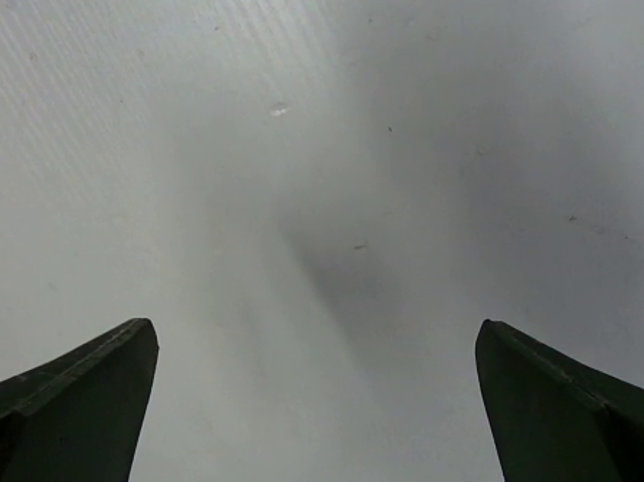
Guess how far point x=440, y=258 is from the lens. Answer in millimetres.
Roughly 191 mm.
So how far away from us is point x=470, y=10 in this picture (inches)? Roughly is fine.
The camera is 6 in from point x=470, y=10.
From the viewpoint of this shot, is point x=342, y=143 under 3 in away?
No
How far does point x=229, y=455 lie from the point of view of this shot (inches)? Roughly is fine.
Maybe 10 in.
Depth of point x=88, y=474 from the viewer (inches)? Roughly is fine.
It's 4 in away.
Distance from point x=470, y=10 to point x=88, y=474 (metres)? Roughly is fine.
Close to 0.14 m.
